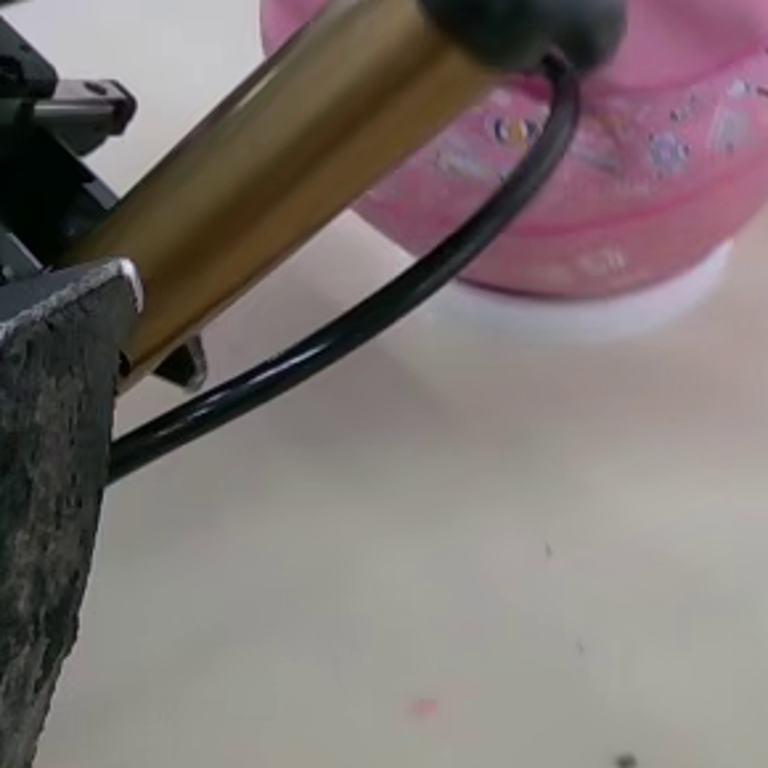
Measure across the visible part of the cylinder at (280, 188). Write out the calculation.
Physical size ≈ 2.9 cm
Edges: (215, 112), (317, 231)
Apparent size = √((317 - 215)² + (231 - 112)²) = 157 px
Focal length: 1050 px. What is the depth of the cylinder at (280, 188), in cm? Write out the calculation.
Depth = focal length · physical size / apparent size = 1050 · 2.9 / 157 = 19.4 cm
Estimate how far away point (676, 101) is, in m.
0.279
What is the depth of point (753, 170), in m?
0.277
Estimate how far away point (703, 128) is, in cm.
27.2
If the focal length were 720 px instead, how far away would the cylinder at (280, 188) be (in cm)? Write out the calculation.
Depth = focal length · physical size / apparent size = 720 · 2.9 / 157 = 13.3 cm
